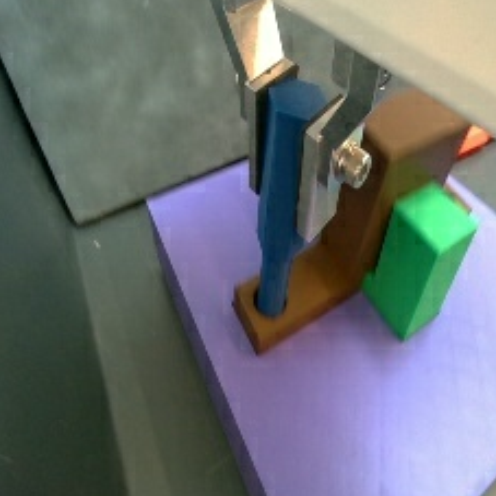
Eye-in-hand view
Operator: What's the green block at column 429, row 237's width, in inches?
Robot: Just about 1.5 in.
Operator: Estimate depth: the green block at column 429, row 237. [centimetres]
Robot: It's roughly 16.4 cm from the lens.
